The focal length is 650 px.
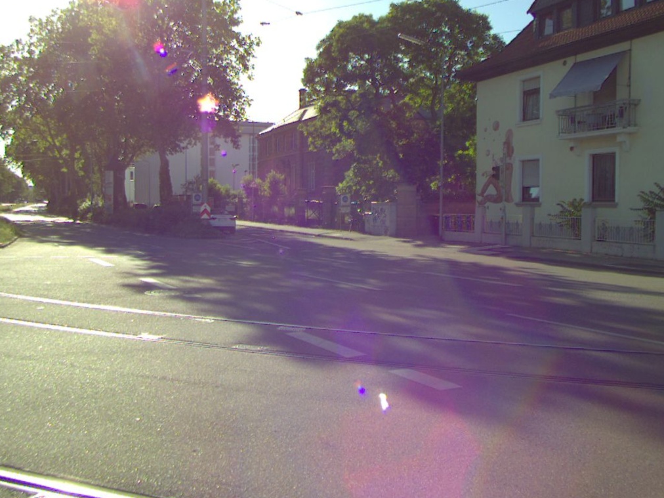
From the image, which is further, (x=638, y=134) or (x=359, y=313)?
(x=638, y=134)

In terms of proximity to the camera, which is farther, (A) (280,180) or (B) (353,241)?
(A) (280,180)

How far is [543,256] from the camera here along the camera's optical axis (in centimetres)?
2097

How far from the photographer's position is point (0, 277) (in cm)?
1184

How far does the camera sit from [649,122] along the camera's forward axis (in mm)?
23028

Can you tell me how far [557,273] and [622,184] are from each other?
10162 millimetres

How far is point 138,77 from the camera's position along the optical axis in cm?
3824

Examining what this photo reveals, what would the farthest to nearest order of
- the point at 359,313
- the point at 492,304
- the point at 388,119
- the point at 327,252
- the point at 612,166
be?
1. the point at 388,119
2. the point at 612,166
3. the point at 327,252
4. the point at 492,304
5. the point at 359,313

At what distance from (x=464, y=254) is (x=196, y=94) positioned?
1958 centimetres

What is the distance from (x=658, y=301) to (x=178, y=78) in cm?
3676

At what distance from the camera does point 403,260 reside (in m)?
18.3

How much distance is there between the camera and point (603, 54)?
24.3 meters

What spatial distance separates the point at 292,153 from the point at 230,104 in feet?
85.8

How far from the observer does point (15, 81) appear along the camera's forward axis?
63.3m

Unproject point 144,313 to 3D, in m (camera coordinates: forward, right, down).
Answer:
(8.31, -2.45, 0.81)

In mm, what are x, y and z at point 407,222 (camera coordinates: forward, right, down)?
(33202, 3669, -1285)

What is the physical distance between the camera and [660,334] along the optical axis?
311 inches

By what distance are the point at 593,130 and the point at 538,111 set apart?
5.00 meters

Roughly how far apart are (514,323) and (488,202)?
75.4ft

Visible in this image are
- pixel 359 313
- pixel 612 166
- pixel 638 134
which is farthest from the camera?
pixel 612 166

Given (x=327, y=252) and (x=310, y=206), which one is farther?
(x=310, y=206)

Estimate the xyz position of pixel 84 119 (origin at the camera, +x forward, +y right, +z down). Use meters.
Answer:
(48.53, -19.25, -9.64)

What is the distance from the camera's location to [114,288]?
10622mm
